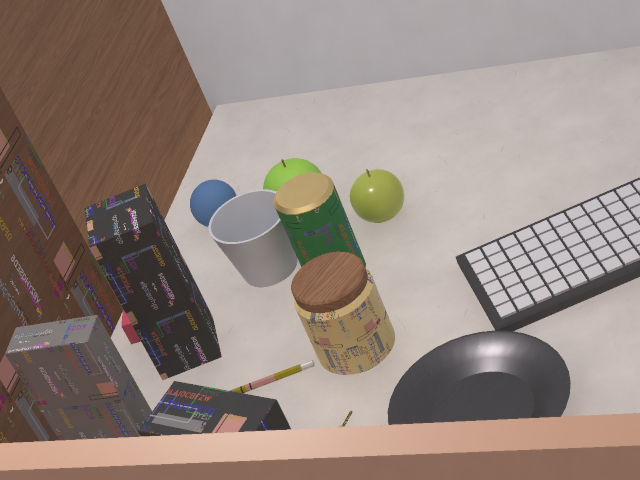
The width of the jar is 0.3 feet.
In camera coordinates, the box seen at [78, 379] has a depth of 4.7 feet.
The longest side of the jar is approximately 0.4 feet.
Straight-line distance, the can seen at [314, 217] to the jar seen at [342, 313]: 0.4 feet.
